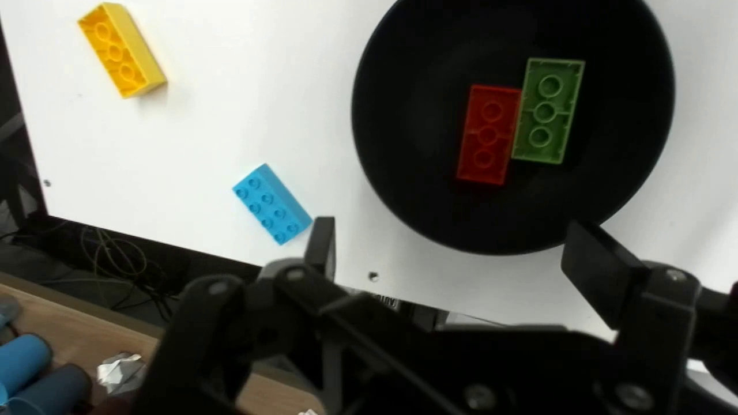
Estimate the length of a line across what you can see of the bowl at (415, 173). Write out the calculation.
True size: about 17.1 cm
Edges: (352, 127), (669, 127)
Size in the image = 669 - 352 = 317 px
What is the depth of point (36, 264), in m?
1.619
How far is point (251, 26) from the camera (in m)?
0.316
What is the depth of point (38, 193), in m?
1.546
